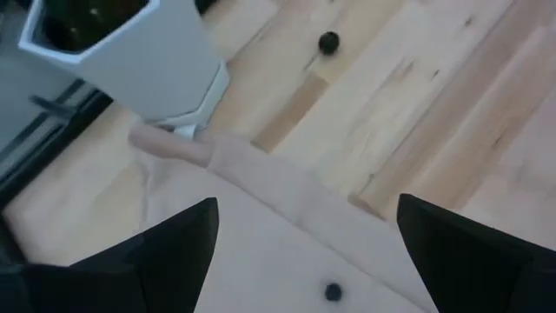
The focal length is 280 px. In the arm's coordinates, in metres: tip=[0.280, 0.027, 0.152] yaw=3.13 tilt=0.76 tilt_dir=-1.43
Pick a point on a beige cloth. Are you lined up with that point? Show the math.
Beige cloth: pixel (300, 242)
Going straight down, the gripper lands at: (319, 247)
Gap right in the picture ≈ -0.017 m
Gap up in the picture ≈ 0.006 m
Picture right, in the arm's axes = (cos(yaw), sin(yaw)) = (cos(3.13), sin(3.13)) = (-1.000, 0.012)
Picture up, in the arm's axes = (-sin(yaw), cos(yaw)) = (-0.012, -1.000)
Move = gap right · picture right + gap up · picture up = -0.017 · (-1.000, 0.012) + 0.006 · (-0.012, -1.000) = (0.017, -0.006) m
New position = tip + move = (0.280, 0.027) + (0.017, -0.006) = (0.297, 0.021) m
Length of the move = √(0.017² + (-0.006)²) = 0.018 m
Lined up (within 0.02 m)? 0.018 < 0.02, so yes
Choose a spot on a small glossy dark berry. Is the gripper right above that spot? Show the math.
Small glossy dark berry: pixel (328, 42)
Going straight down, the gripper lands at: (319, 247)
Gap right in the picture ≈ 0.024 m
Gap up in the picture ≈ 0.218 m
Picture right, in the arm's axes = (cos(yaw), sin(yaw)) = (cos(3.13), sin(3.13)) = (-1.000, 0.012)
Picture up, in the arm's axes = (-sin(yaw), cos(yaw)) = (-0.012, -1.000)
Move = gap right · picture right + gap up · picture up = 0.024 · (-1.000, 0.012) + 0.218 · (-0.012, -1.000) = (-0.027, -0.218) m
New position = tip + move = (0.280, 0.027) + (-0.027, -0.218) = (0.253, -0.191) m
Length of the move = √((-0.027)² + (-0.218)²) = 0.220 m
Lined up (within 0.02 m)? 0.220 ≥ 0.02, so no
